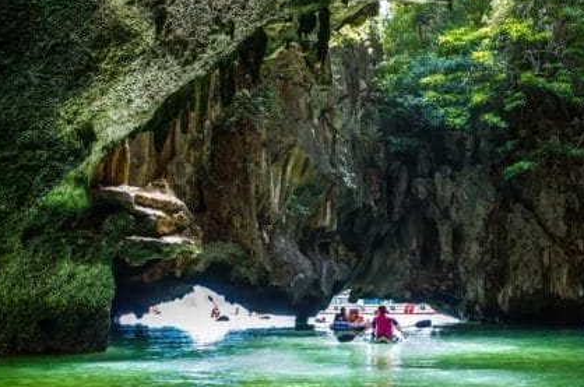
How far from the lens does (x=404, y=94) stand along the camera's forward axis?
29.1 meters

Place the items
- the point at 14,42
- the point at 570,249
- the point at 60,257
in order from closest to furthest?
1. the point at 14,42
2. the point at 60,257
3. the point at 570,249

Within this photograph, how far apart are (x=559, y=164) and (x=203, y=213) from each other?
1384 centimetres

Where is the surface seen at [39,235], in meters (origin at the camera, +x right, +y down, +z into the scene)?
(-4.13, 0.72, 12.63)

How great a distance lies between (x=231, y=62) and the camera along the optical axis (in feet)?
38.4

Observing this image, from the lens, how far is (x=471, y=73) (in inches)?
1025

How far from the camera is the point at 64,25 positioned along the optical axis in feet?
28.0

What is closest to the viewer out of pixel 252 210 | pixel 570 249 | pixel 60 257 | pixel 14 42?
pixel 14 42

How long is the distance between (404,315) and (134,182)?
117 feet

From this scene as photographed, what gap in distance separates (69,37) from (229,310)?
60.7 m

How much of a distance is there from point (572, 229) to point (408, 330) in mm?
7283

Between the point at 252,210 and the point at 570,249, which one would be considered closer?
the point at 252,210

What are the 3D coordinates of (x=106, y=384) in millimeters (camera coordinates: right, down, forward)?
(-2476, 2593, 10011)

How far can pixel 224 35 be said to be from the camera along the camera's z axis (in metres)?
9.68

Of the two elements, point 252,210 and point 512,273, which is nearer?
point 252,210

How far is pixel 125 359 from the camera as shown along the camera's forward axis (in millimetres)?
14572

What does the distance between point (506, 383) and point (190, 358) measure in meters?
7.78

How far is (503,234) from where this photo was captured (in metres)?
28.3

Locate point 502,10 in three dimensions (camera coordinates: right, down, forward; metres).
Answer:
(7.19, -6.26, 24.62)

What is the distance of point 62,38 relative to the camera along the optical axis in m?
8.69

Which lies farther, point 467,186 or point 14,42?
point 467,186

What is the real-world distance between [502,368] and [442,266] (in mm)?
20616

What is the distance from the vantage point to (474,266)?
29534 millimetres
